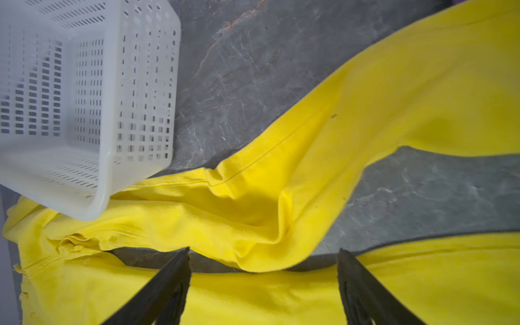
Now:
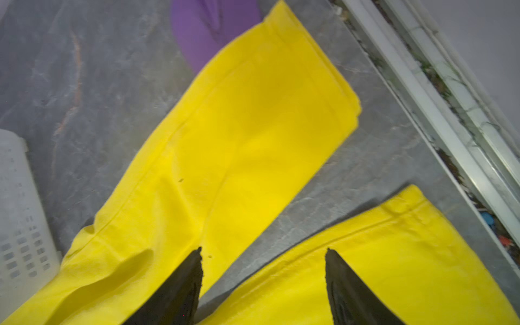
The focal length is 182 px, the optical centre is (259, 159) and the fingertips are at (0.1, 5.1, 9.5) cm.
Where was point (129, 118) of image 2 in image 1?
[318, 36]
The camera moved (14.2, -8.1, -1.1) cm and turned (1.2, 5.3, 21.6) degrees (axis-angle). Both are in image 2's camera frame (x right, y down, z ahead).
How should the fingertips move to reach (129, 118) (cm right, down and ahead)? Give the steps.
Match in image 1: (318, 36)
Lens distortion: small
Corrected for the turn = (318, 36) rotated by (-1.2, -5.3, -21.6) degrees = (253, 33)
Disparity in x = 253 - 129 = 124 px
Pixels from centre = 253 - 259 = -6 px
Depth = (focal length × move right - pixels from centre × move ahead) / disparity = (182 × 14.2 - (-6) × (-1.1)) / 124 = (2584.4 - 6.6) / 124 = 2577.8 / 124 = 20.8 cm
Right of the camera ≈ -15.0 cm
Down from the camera ≈ -4.4 cm
From the fingertips = (right, down, depth) - fingertips = (-15.0, -4.4, 20.8) - (0.1, 5.1, 9.5) = (-15.1, -9.5, 11.3) cm
Between the fingers? no
